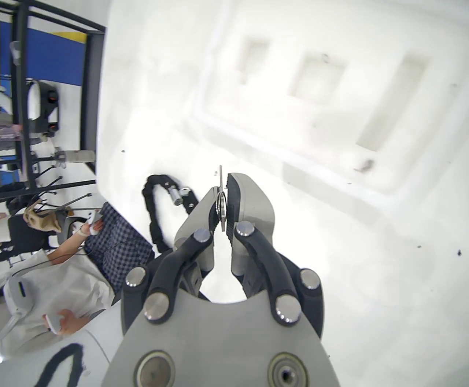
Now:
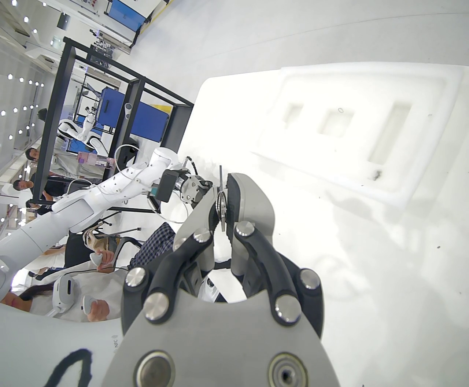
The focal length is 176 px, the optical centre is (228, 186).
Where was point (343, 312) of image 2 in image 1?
hidden
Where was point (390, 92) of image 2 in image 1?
[402, 36]
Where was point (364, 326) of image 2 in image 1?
[331, 312]
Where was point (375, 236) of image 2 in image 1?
[351, 231]
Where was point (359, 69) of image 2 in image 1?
out of view
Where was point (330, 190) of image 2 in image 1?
[303, 175]
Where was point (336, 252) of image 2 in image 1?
[306, 245]
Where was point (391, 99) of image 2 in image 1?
[402, 48]
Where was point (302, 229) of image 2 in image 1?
hidden
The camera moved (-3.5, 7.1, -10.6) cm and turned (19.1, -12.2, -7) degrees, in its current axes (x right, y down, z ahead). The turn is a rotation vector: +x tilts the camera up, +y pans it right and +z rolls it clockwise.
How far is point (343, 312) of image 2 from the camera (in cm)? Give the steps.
Match in image 1: hidden, so can't triangulate
Depth by eye ≈ 27.2 cm
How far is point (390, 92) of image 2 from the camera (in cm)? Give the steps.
Match in image 1: (402, 36)
Lens distortion: too large to triangulate
Depth by eye ≈ 24.8 cm
